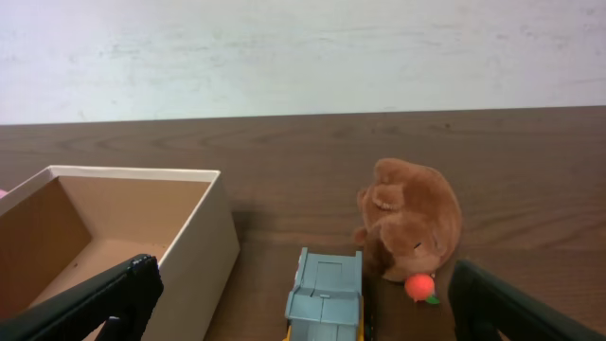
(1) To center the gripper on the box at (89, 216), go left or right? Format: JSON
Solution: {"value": "left"}
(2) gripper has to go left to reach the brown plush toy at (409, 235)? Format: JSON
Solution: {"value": false}
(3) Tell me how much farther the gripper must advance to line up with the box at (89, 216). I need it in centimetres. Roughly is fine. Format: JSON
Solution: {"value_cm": 21}
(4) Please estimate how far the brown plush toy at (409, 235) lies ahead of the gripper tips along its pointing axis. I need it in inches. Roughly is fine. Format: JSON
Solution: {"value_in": 5}
